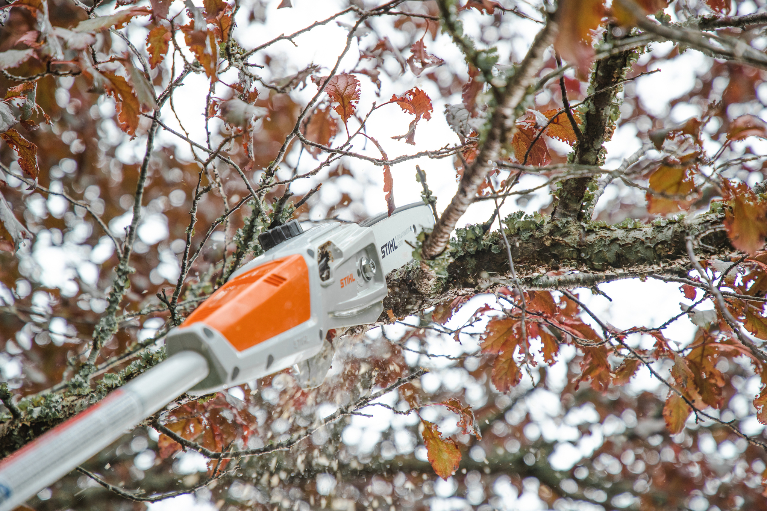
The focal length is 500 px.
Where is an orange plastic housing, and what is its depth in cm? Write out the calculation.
Pixel: (259, 303)
Edges: (184, 325), (308, 280)
Size in pixels = √((308 - 184)² + (325 - 280)²) = 132 px
True size ≈ 13.3 cm
Distance from the camera = focal length × true size / size in pixels = 500 × 13.3 / 132 = 50.4 cm
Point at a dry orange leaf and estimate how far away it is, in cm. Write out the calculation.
Pixel: (124, 103)
Edges: (112, 73), (135, 133)
Size in pixels = √((135 - 112)² + (133 - 73)²) = 64 px
True size ≈ 6.6 cm
Distance from the camera = focal length × true size / size in pixels = 500 × 6.6 / 64 = 51.6 cm
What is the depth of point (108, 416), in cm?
37.8
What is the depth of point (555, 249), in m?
0.66
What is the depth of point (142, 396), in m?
0.40
